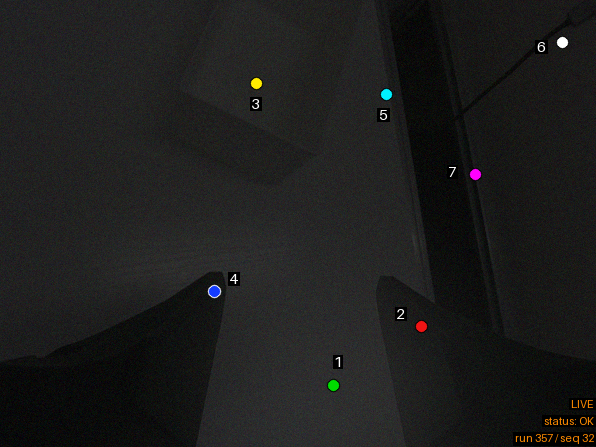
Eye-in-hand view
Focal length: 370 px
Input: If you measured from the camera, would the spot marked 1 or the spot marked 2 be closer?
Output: The spot marked 2.
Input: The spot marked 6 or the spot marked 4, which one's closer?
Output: The spot marked 4.
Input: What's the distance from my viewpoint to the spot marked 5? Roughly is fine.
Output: 19 inches.
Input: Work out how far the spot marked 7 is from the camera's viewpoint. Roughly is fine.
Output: 24 inches.
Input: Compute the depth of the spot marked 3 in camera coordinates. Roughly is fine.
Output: 16 inches.
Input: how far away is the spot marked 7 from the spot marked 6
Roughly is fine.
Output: 8 inches.
